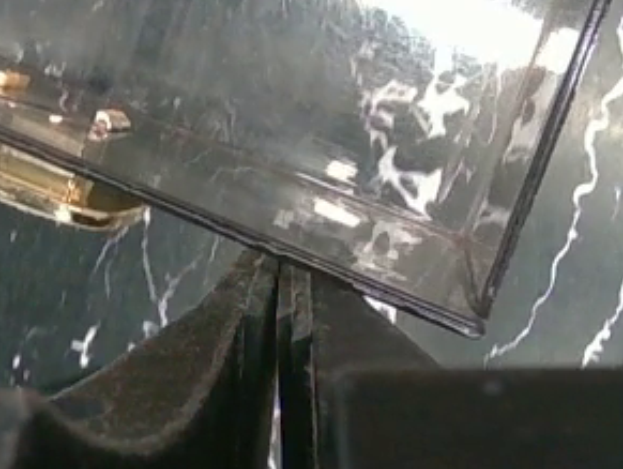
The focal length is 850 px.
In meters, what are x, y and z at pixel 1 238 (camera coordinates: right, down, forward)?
(-0.128, 0.001, 0.352)

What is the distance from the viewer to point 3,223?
351 millimetres

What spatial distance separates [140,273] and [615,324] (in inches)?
7.37

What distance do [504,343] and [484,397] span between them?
30.2 cm

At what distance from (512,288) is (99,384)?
0.26 meters

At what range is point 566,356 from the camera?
0.33m

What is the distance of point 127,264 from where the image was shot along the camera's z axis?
34.6cm

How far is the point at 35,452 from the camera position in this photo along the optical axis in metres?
0.04

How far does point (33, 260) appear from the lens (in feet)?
1.15

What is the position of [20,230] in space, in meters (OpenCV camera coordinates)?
(-0.120, -0.002, 0.350)

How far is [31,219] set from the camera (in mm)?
349

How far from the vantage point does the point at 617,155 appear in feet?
1.02

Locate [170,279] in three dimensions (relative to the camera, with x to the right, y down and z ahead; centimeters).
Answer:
(-5.7, 1.8, 34.4)

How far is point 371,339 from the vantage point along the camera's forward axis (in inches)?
3.73

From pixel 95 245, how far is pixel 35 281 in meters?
0.03

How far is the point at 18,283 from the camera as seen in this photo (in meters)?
0.35
